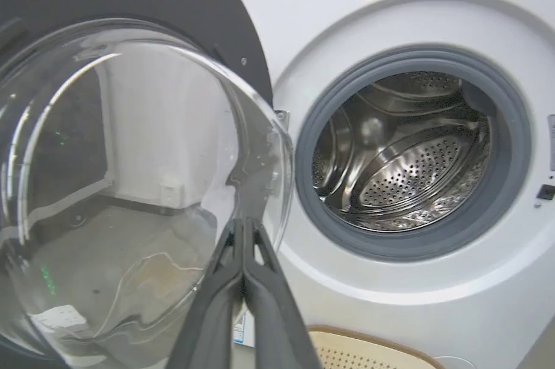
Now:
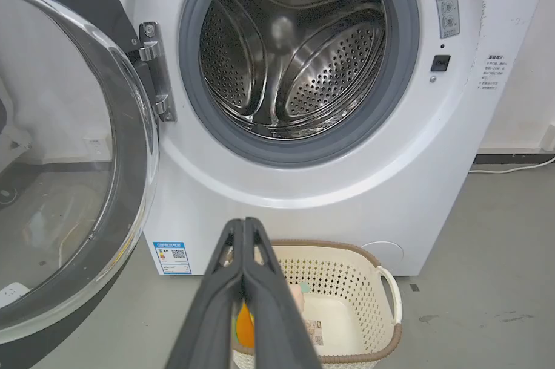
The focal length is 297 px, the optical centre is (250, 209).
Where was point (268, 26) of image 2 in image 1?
[359, 123]
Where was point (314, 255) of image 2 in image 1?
[380, 356]
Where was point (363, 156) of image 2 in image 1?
[453, 264]
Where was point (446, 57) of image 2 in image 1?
[554, 188]
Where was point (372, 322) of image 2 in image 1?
out of view
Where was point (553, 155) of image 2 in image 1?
out of view
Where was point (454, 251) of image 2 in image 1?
out of view
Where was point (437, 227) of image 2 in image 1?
[520, 353]
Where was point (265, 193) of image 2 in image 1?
[342, 280]
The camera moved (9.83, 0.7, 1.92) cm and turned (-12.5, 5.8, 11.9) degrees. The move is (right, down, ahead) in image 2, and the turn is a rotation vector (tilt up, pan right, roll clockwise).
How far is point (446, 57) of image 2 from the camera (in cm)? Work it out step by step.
In image 1: (554, 188)
Lens distortion: too large to triangulate
Depth ≈ 40.2 cm
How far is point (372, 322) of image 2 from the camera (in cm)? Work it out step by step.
In image 1: out of view, so can't triangulate
Depth ≈ 53.7 cm
